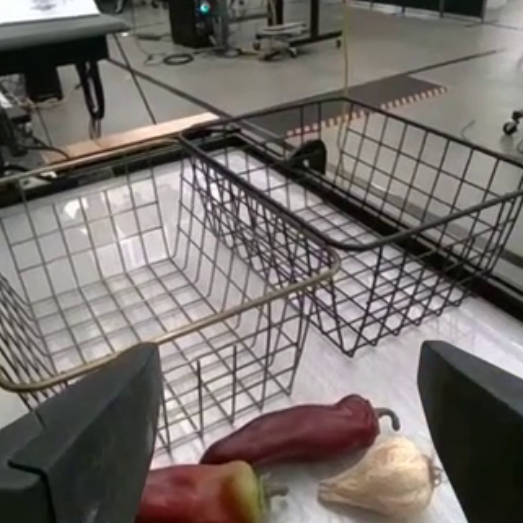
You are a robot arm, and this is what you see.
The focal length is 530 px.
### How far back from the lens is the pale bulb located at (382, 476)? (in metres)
0.314 m

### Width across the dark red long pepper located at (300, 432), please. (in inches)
1.5 in

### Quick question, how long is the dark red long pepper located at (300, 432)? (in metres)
0.120 m

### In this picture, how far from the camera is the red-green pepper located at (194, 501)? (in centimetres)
31.5 cm

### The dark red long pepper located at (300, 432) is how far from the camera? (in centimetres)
35.0 cm

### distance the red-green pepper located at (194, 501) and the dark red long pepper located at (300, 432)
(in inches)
3.2 in

